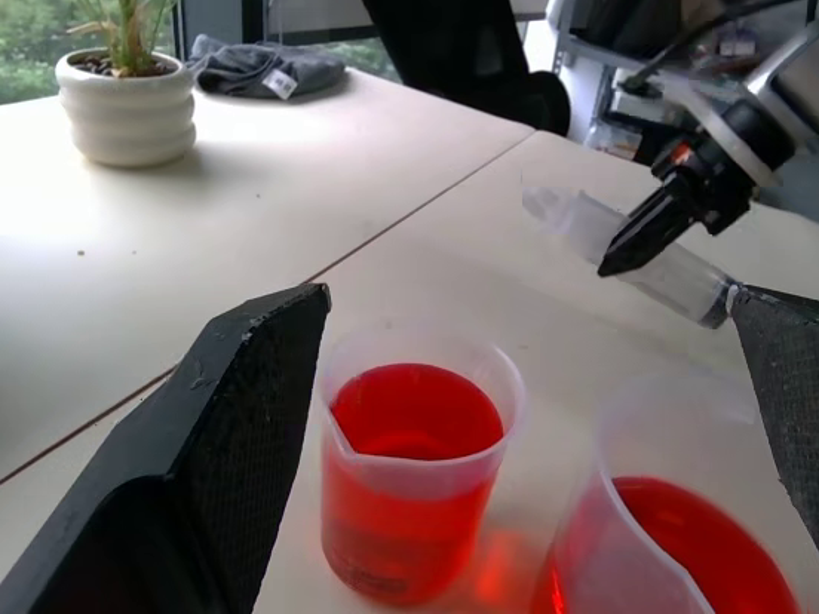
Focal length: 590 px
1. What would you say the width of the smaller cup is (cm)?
approx. 6.4 centimeters
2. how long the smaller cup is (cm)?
approx. 10.4 centimeters
